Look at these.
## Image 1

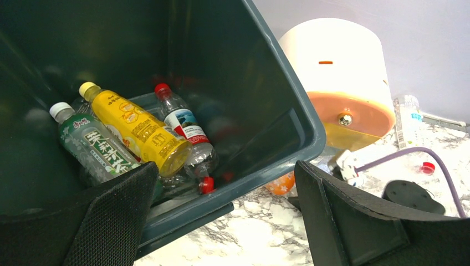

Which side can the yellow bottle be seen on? Left
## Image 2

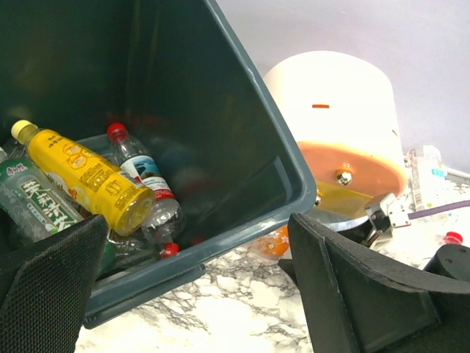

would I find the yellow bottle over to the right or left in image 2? Left
